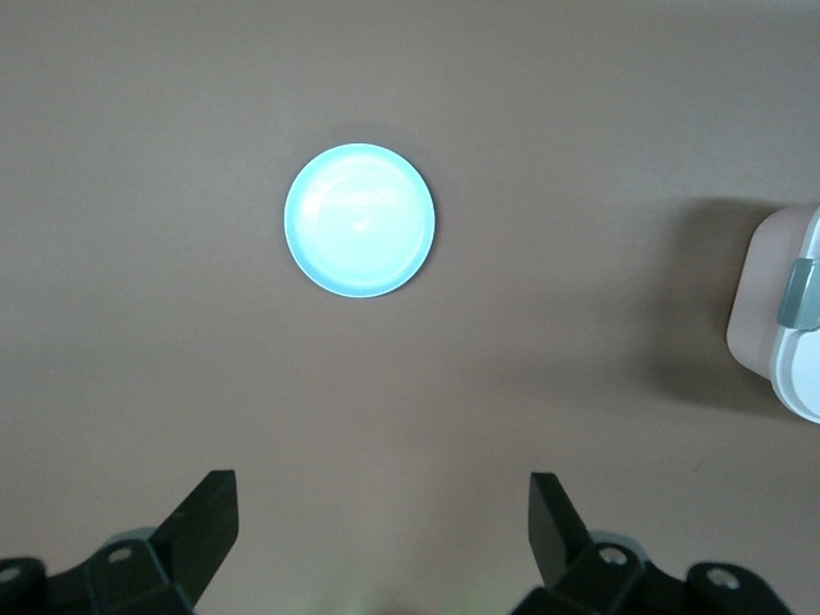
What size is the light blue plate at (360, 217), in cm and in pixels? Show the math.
True size ~ 18.4 cm
Edge pixels: (359, 144), (359, 296)
Apparent size = 296 - 144 = 152 px
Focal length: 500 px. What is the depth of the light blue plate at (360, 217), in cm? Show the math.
Depth = focal length * true size / apparent size = 500 * 18.4 / 152 = 60.5 cm
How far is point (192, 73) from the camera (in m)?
0.608
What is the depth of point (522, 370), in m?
0.640
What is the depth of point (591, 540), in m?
0.119
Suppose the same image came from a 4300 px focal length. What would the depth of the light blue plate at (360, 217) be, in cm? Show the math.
Depth = focal length * true size / apparent size = 4300 * 18.4 / 152 = 520.5 cm
